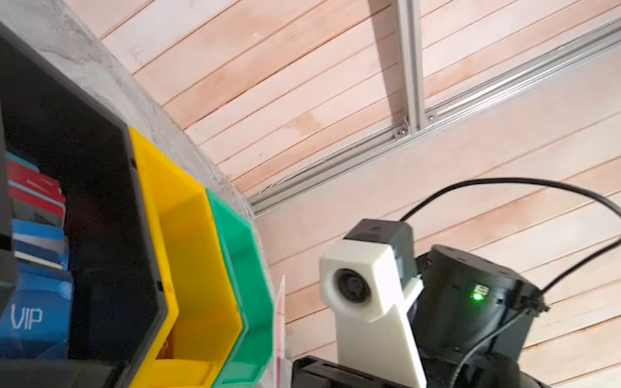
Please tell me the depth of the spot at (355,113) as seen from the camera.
roughly 87.2 cm

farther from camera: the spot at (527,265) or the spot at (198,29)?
the spot at (527,265)

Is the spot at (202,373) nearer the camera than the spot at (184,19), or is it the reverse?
the spot at (202,373)

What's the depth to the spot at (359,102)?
roughly 85.4 cm

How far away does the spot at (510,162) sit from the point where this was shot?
roughly 87.6 cm

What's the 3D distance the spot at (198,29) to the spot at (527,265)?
roughly 66.6 cm

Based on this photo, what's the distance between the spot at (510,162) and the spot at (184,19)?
roughly 63.6 cm

